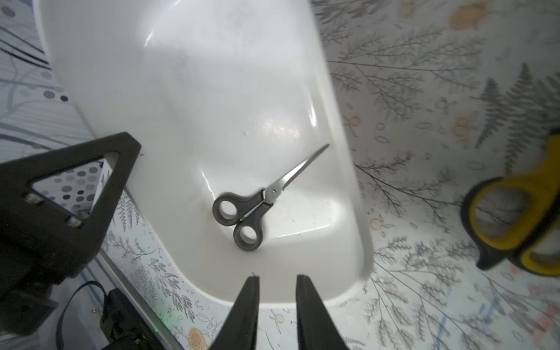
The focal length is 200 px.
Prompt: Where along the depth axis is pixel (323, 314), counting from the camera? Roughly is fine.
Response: about 3 inches

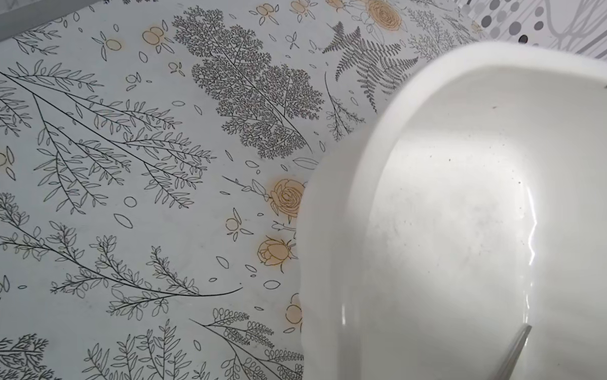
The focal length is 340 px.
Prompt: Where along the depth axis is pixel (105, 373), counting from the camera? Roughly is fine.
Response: about 6 inches

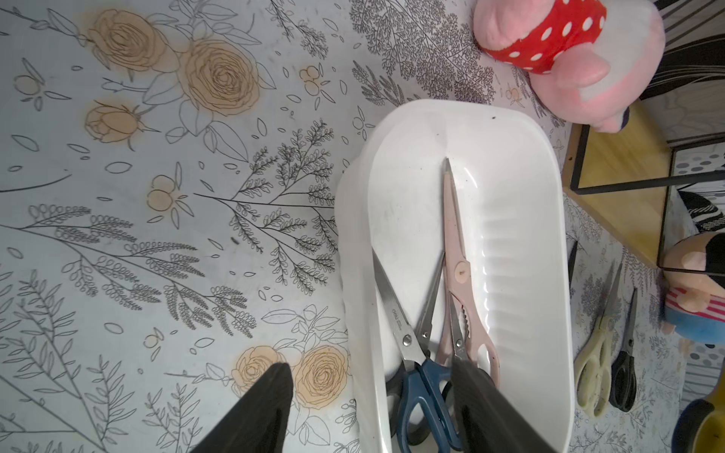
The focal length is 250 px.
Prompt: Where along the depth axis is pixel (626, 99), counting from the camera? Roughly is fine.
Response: about 9 inches

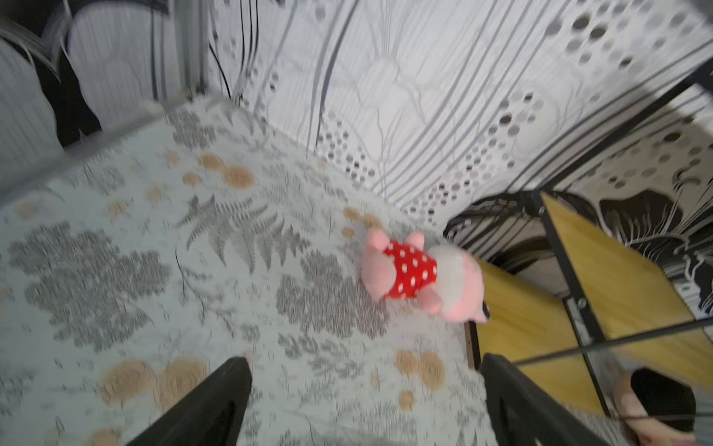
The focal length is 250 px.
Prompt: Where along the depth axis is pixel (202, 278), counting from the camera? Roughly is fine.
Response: about 10 inches

